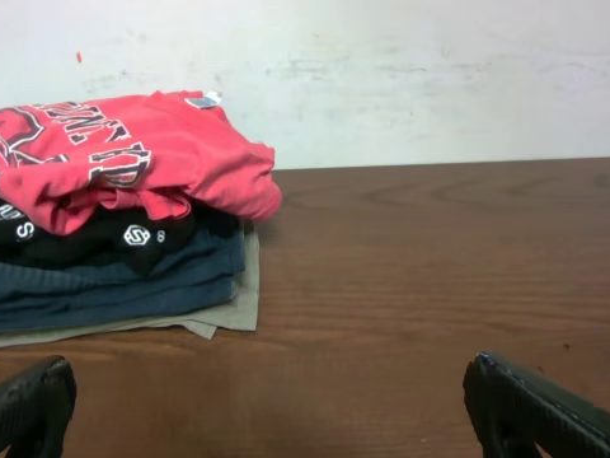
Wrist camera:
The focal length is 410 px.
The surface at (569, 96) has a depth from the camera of sixty-two centimetres.
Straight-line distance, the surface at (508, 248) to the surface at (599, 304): ten centimetres.
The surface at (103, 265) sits thirty centimetres from the camera.
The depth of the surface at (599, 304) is thirty-eight centimetres.
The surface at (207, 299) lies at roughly thirty-two centimetres from the camera.
